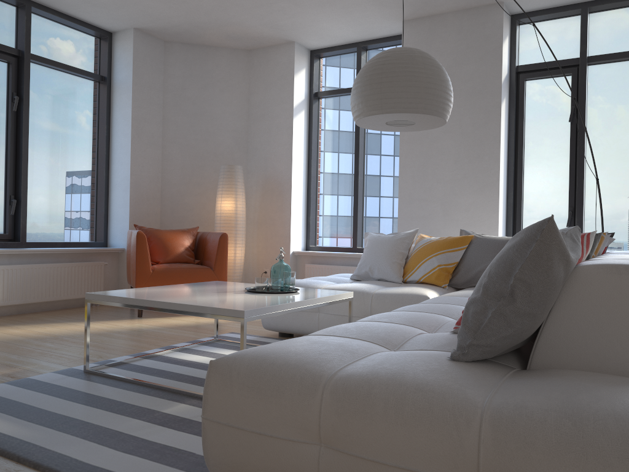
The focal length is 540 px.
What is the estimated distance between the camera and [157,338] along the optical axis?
4.01m

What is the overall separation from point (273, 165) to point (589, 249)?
15.2 ft

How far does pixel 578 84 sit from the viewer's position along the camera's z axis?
16.9 ft

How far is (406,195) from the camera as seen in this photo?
218 inches

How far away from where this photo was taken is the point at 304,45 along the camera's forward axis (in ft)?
20.8

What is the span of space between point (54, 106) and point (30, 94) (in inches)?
10.5

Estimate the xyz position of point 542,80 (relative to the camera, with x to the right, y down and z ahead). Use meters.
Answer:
(2.23, -1.52, 5.32)

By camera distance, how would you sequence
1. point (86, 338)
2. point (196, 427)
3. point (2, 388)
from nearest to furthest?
1. point (196, 427)
2. point (2, 388)
3. point (86, 338)

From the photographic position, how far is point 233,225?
19.7ft

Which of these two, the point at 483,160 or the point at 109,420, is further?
the point at 483,160

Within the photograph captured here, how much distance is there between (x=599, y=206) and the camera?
5.06 m

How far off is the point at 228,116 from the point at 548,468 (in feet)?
19.3

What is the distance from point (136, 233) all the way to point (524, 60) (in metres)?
4.12

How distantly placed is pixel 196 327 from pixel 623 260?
3525 mm

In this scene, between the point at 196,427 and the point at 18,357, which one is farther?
the point at 18,357

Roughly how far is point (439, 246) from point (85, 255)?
364cm

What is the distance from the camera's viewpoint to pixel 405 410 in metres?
1.32

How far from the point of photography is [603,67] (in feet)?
16.6

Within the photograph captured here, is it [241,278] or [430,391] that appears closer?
[430,391]

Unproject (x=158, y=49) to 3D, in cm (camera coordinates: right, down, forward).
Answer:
(-179, -213, 623)

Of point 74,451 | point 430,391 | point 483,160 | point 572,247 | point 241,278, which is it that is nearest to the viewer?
point 430,391

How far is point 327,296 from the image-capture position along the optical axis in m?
3.08

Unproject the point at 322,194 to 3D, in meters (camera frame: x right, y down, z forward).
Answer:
(0.10, -0.50, 6.56)
